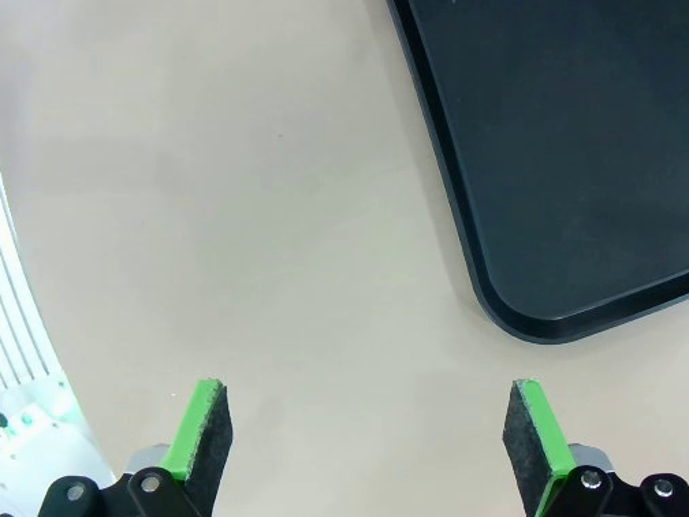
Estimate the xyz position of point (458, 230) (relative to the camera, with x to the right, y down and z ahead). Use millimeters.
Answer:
(72, -18, 306)

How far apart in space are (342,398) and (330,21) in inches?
10.18

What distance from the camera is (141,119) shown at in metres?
0.32

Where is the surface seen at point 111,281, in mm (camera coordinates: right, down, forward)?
(-174, 16, 343)

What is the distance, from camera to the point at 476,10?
0.946ft

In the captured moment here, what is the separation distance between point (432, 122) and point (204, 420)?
0.23 meters

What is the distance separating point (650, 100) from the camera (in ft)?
0.94

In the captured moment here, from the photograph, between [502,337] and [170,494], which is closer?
[170,494]

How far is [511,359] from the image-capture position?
33.0 cm

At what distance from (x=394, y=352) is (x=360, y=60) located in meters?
0.20

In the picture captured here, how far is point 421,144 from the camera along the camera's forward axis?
0.31m

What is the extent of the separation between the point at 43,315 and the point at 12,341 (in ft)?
0.80

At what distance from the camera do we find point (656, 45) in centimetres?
28.0

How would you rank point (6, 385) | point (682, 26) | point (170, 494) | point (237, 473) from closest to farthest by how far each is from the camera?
point (170, 494), point (682, 26), point (237, 473), point (6, 385)

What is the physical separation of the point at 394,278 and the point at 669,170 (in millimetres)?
213

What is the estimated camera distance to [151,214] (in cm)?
33.1

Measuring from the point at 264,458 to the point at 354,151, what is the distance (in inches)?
9.32

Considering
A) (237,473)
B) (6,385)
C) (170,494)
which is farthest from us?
(6,385)

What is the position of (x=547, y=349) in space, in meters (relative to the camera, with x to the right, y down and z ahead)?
(0.143, 0.064, 0.326)

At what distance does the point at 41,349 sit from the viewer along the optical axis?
1.685 feet

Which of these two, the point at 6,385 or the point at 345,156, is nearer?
the point at 345,156

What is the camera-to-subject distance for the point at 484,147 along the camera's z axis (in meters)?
0.30

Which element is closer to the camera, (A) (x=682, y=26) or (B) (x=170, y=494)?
(B) (x=170, y=494)
